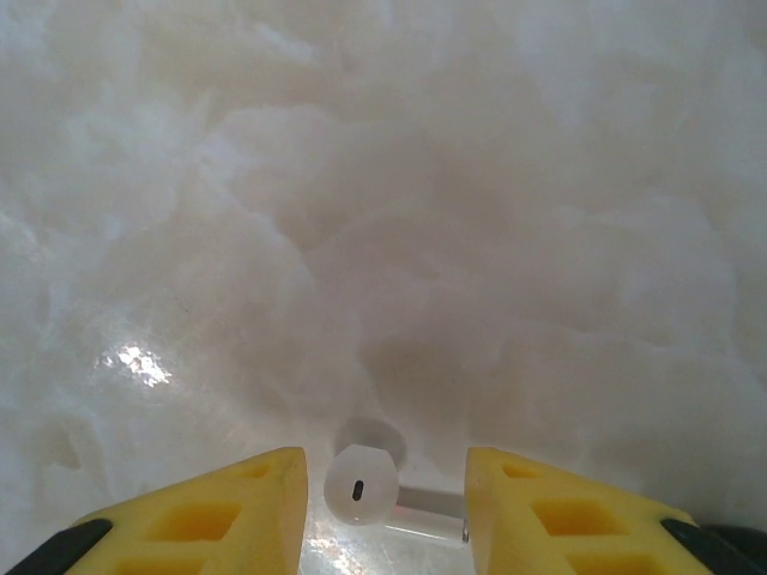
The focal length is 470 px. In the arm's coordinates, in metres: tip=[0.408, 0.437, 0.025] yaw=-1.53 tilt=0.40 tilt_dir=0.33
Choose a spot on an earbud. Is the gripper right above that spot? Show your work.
Earbud: pixel (363, 485)
Spot straight below the gripper: (388, 462)
Error right in the picture ~ -0.005 m
Error up in the picture ~ -0.005 m
Picture right, in the arm's axes = (cos(yaw), sin(yaw)) = (cos(-1.53), sin(-1.53)) = (0.041, -0.999)
Picture up, in the arm's axes = (-sin(yaw), cos(yaw)) = (0.999, 0.041)
Move = error right * picture right + error up * picture up = -0.005 * (0.041, -0.999) + (-0.005) * (0.999, 0.041) = (-0.005, 0.005) m
New position = tip + move = (0.408, 0.437) + (-0.005, 0.005) = (0.403, 0.442) m
Distance to move = sqrt((-0.005)**2 + 0.005**2) = 0.007 m
Lined up (within 0.02 m)? 0.007 < 0.02, so yes
